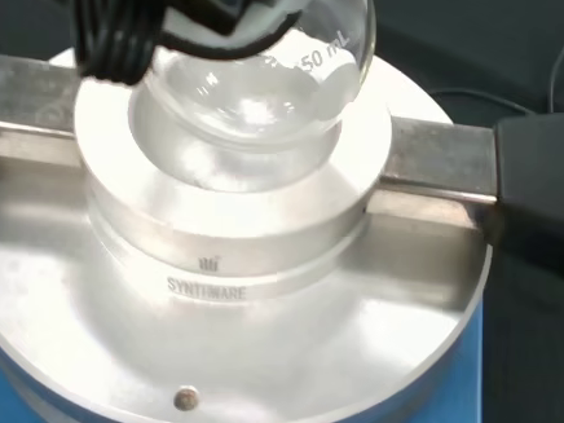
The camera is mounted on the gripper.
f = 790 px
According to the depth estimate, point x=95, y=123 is one hundred ninety millimetres from the camera.
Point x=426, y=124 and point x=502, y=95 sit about one hundred ninety-four millimetres from each other.
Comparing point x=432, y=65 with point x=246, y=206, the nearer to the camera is point x=246, y=206.
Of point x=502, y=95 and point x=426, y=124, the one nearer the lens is point x=426, y=124.
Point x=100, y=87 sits one hundred ninety-six millimetres from the camera.
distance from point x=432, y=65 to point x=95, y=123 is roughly two hundred forty-two millimetres
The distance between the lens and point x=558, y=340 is three hundred four millimetres.
